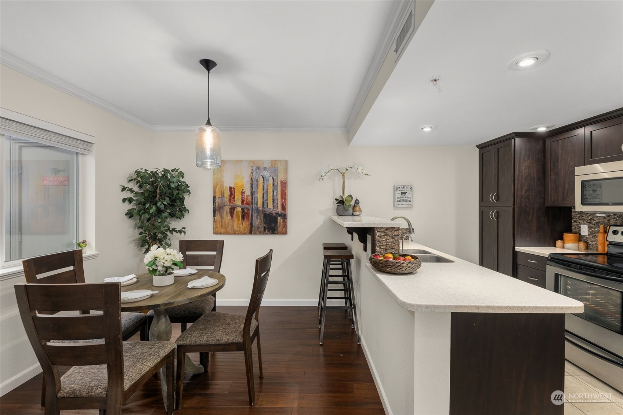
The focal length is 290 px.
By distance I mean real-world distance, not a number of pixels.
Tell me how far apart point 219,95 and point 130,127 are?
148 cm

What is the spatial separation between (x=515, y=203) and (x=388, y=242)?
1998 mm

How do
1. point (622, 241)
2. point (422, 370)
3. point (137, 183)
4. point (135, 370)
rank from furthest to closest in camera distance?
point (137, 183)
point (622, 241)
point (135, 370)
point (422, 370)

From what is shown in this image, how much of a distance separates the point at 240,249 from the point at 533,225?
11.6ft

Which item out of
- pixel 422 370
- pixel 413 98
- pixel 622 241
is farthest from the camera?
pixel 622 241

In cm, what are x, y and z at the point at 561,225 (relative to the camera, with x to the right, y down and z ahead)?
(278, 20, 319)

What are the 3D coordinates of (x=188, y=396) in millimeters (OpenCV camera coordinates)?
(-881, 1351, 2051)

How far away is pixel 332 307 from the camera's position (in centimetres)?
283

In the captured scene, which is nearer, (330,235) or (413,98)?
(413,98)

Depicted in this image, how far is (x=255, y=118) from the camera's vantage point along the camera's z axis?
351cm

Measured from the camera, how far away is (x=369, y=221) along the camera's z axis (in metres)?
2.17

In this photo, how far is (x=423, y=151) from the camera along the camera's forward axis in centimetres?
388

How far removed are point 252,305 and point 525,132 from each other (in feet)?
10.9

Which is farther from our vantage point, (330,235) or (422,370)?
(330,235)

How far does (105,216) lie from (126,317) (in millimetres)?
1444

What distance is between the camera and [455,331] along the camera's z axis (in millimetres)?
1261

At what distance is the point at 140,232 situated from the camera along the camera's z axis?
3.65 m

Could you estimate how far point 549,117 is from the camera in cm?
261

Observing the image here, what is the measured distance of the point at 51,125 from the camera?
2.48m

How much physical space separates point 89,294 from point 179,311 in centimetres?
121

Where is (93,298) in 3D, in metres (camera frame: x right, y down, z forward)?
(-0.99, 0.41, 1.30)

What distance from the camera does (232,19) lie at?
1.68m
